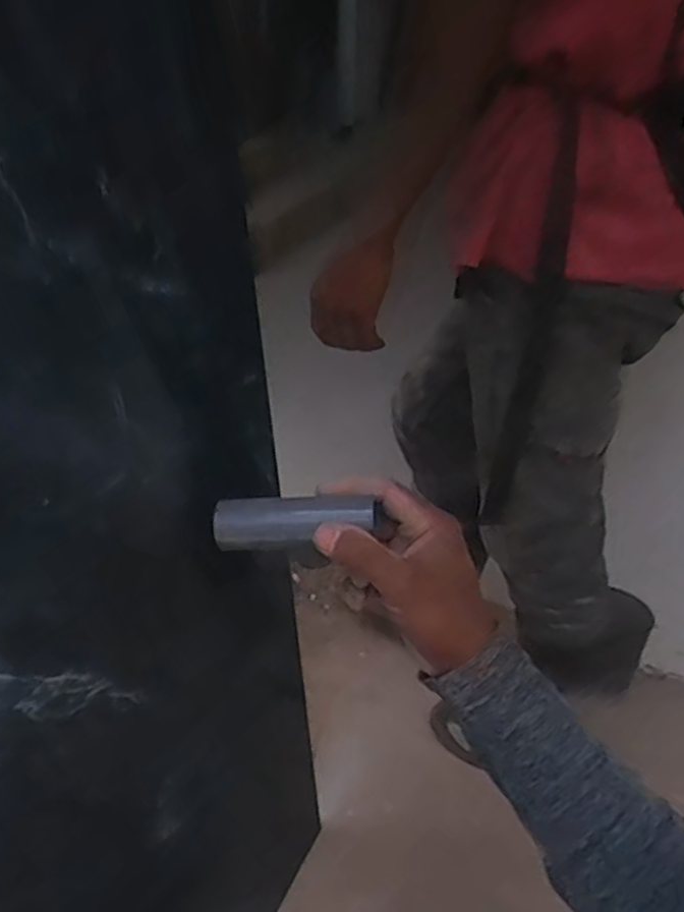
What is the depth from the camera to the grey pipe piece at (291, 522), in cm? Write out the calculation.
Opposite edges: (212, 527), (390, 518)
Actual span across the view: about 11.1 cm
Apparent span = sqrt((390 - 212)^2 + (527 - 518)^2) = 178 px
Focal length: about 720 px
Distance from the camera = focal length * actual span / apparent span = 720 * 11.1 / 178 = 44.9 cm
